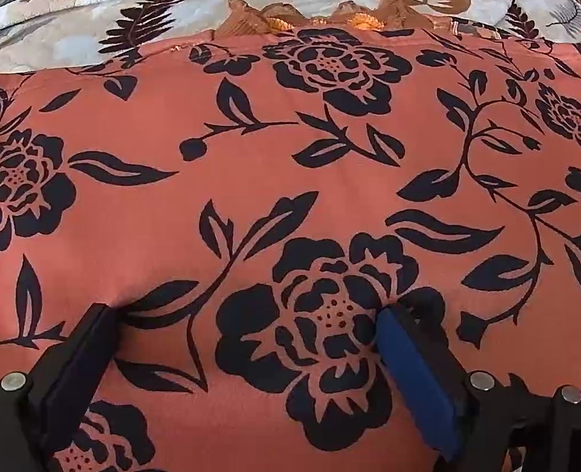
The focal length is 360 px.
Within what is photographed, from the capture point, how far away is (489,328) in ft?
0.339

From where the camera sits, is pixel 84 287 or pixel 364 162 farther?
pixel 364 162

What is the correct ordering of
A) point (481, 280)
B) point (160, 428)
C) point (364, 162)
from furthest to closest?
point (364, 162)
point (481, 280)
point (160, 428)

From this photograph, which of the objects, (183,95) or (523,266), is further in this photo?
(183,95)

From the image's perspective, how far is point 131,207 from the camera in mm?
125

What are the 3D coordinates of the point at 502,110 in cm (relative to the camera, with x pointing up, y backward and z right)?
(6.5, -16.2, 11.9)

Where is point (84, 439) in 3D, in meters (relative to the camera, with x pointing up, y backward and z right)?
(-0.067, -0.086, -0.063)

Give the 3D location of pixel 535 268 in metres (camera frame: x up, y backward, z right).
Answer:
(-0.014, -0.112, 0.094)

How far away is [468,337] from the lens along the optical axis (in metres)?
0.103

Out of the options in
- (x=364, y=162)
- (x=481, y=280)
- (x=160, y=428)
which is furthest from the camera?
(x=364, y=162)

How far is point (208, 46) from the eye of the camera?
181 millimetres

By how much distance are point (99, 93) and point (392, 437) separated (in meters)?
0.194

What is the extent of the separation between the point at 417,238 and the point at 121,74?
0.168 meters

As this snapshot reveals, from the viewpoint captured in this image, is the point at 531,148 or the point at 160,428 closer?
the point at 160,428

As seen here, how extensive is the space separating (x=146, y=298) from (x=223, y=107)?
0.090m

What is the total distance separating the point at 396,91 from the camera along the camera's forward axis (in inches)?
6.35

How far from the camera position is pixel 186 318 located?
107mm

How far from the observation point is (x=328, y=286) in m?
0.113

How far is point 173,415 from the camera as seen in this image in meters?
0.093

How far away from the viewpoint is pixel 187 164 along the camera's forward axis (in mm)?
135

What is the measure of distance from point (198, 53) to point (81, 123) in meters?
0.076

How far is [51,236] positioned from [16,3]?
0.356 metres

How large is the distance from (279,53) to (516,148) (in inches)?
5.21
